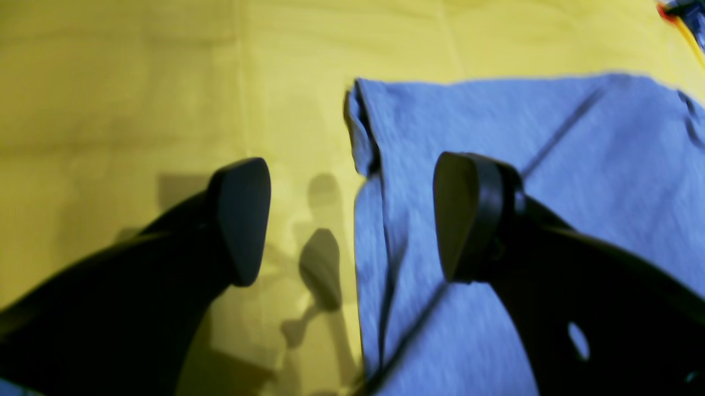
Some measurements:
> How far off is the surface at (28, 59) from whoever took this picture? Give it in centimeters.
roughly 15 cm
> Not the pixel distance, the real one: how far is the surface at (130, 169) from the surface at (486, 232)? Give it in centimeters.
roughly 17 cm
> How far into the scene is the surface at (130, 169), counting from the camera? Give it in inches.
roughly 6 in
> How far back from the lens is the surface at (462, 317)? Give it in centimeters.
roughly 19 cm
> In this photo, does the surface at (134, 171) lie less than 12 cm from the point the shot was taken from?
no
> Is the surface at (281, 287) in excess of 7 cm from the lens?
yes
